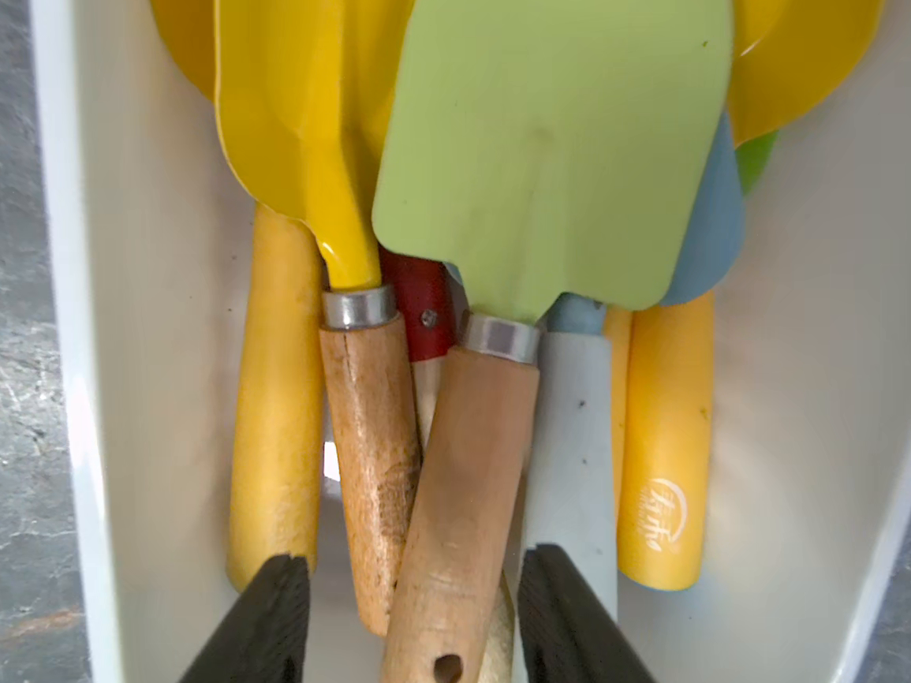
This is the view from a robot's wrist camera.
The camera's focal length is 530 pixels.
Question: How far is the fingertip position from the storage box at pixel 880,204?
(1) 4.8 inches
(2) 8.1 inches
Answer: 1

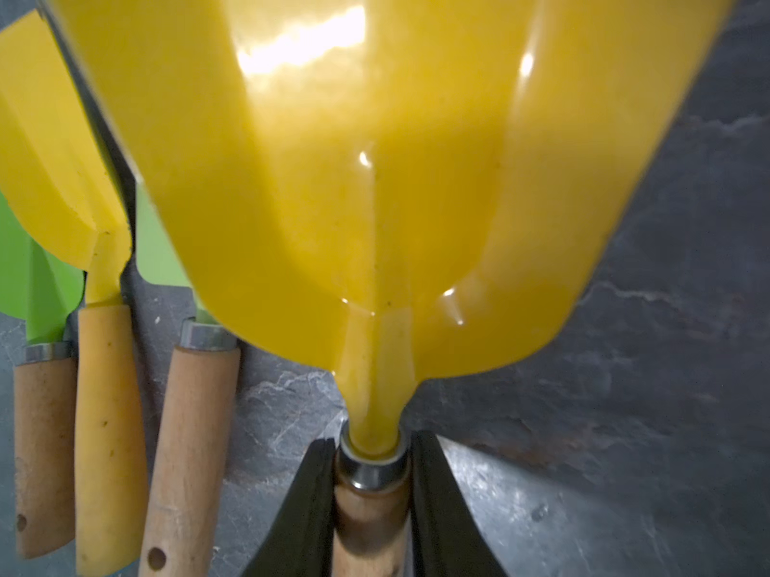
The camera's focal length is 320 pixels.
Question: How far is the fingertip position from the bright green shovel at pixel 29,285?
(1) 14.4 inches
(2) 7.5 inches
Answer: 2

